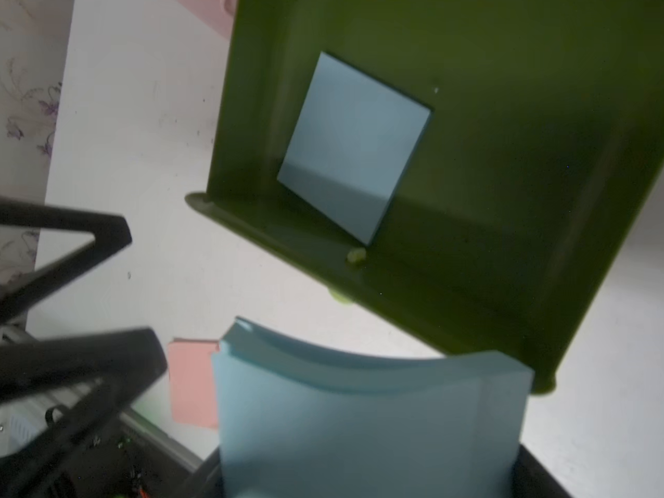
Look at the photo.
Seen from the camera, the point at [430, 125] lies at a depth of 18.9 cm.
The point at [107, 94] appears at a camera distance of 44.6 cm.
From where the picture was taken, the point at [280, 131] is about 23.1 cm away.
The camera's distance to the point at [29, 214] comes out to 17.0 cm.
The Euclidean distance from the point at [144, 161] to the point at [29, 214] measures 26.2 cm.
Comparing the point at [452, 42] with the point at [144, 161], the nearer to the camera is the point at [452, 42].
